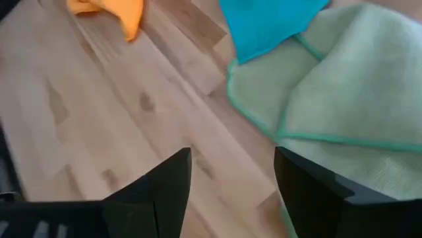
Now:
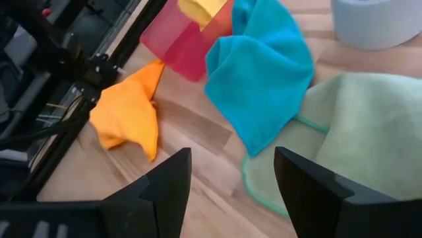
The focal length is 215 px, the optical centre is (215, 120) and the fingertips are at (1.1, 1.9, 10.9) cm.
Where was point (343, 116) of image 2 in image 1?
[345, 46]
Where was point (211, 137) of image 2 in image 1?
[202, 33]
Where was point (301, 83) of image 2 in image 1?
[316, 2]
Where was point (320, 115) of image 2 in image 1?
[322, 40]
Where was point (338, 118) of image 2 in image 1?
[339, 47]
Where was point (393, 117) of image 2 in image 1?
[392, 57]
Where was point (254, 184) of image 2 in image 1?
[235, 90]
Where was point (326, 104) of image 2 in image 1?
[333, 31]
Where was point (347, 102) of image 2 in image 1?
[355, 33]
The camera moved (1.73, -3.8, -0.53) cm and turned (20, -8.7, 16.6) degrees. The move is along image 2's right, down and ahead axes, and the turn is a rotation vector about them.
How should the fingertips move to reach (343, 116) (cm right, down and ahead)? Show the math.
Same point in image 1: (345, 46)
Lens distortion: small
With the camera's turn undone = (345, 46) rotated by (-20, 8.7, -16.6) degrees = (362, 81)
Parallax in y = 81 - 116 = -35 px
Pixels from centre = 81 - 120 = -39 px
Depth = (focal length * move down - pixels from centre * move ahead) / parallax = (215 * (-3.8) - (-39) * (-0.53)) / (-35) = (-817 - 20.67) / (-35) = -837.67 / (-35) = 23.9 cm
Right of the camera ≈ 14.5 cm
Down from the camera ≈ -0.5 cm
From the fingertips = (right, down, depth) - fingertips = (14.5, -0.5, 23.9) - (1.1, 1.9, 10.9) = (13.4, -2.4, 13.0) cm
Between the fingers? no
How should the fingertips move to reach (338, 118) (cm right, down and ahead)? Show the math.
Same point in image 1: (339, 47)
Lens distortion: small
With the camera's turn undone = (339, 47) rotated by (-20, 8.7, -16.6) degrees = (357, 84)
Parallax in y = 84 - 118 = -34 px
Pixels from centre = 84 - 120 = -36 px
Depth = (focal length * move down - pixels from centre * move ahead) / parallax = (215 * (-3.8) - (-36) * (-0.53)) / (-34) = (-817 - 19.08) / (-34) = -836.08 / (-34) = 24.6 cm
Right of the camera ≈ 14.3 cm
Down from the camera ≈ -0.3 cm
From the fingertips = (right, down, depth) - fingertips = (14.3, -0.3, 24.6) - (1.1, 1.9, 10.9) = (13.2, -2.2, 13.7) cm
Between the fingers? no
